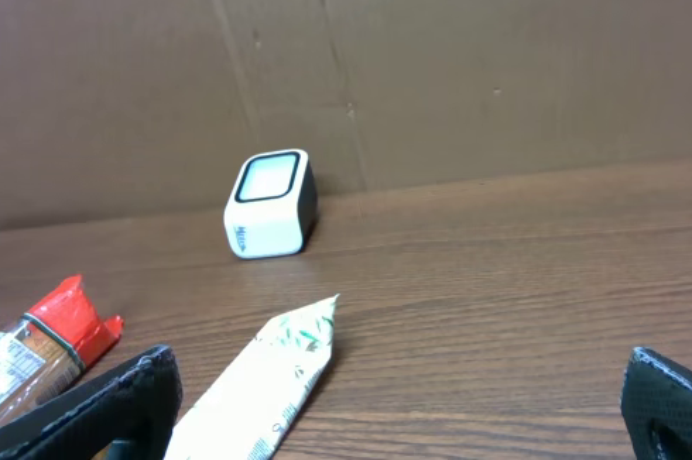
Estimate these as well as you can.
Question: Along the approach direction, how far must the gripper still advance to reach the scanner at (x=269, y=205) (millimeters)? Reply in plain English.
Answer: Roughly 394 mm.

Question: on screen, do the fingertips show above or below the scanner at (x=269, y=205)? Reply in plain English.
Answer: In the picture, the fingertips are below the scanner at (x=269, y=205).

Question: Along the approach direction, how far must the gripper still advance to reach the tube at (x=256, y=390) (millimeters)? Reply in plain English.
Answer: Roughly 150 mm.

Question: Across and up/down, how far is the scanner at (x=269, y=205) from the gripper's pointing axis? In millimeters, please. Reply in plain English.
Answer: The in-plane displacement from the gripper axis to the scanner at (x=269, y=205) amounts to 148 mm to the left and 143 mm down.

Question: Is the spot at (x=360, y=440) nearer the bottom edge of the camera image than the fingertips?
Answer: Yes.

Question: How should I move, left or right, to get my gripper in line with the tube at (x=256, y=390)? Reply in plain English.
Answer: For the tube at (x=256, y=390), it's left.

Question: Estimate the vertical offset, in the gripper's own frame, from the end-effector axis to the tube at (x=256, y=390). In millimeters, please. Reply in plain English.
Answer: Around 165 mm down, I think.

